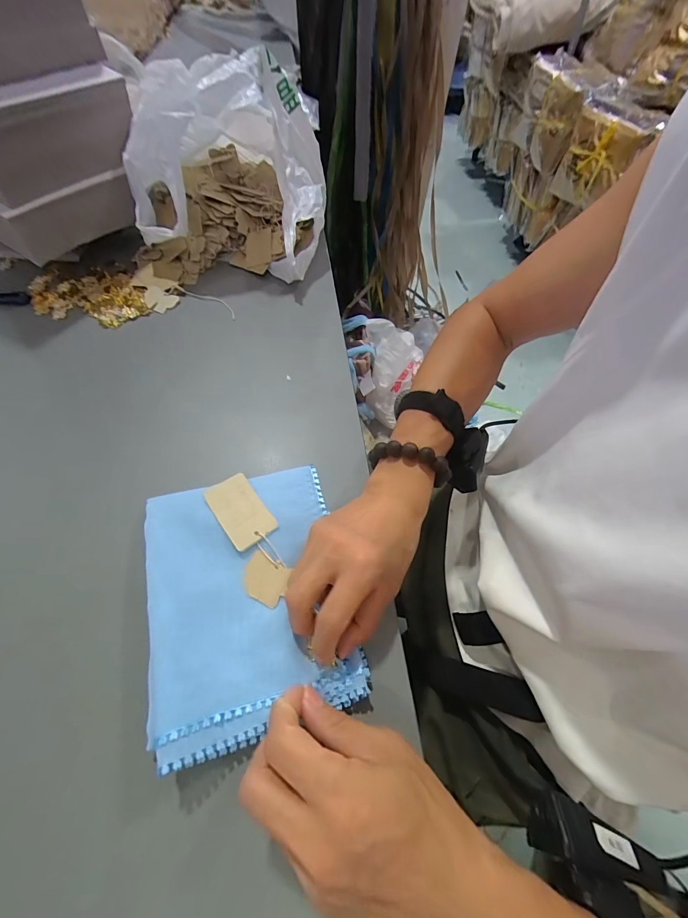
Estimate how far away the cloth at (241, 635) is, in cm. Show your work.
Edge pixels: (190, 489), (257, 743)
True size ~ 20.9 cm
Apparent size = sqrt((257 - 190)**2 + (743 - 489)**2) = 263 px
Focal length ~ 360 px
Distance from the camera = focal length * true size / apparent size = 360 * 20.9 / 263 = 28.6 cm
